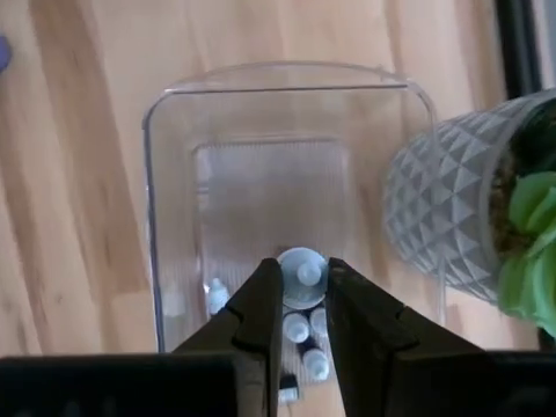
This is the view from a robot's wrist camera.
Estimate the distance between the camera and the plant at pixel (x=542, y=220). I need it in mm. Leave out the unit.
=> 165
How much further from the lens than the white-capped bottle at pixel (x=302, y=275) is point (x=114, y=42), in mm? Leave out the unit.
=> 168
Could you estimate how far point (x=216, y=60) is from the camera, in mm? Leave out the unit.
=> 283
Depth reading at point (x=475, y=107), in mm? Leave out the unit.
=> 317
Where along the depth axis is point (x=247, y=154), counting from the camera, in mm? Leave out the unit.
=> 291
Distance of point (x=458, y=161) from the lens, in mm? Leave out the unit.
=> 207
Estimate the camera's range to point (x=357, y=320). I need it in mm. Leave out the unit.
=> 73
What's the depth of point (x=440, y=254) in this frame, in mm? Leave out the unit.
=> 225
